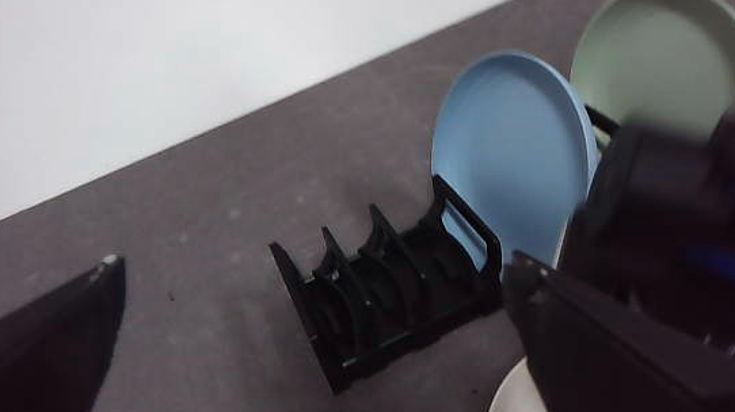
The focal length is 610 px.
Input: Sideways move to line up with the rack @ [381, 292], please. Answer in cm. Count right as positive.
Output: 5.9
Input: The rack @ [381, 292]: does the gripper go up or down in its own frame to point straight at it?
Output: down
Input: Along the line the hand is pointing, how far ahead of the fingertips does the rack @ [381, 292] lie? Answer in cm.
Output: 36.9
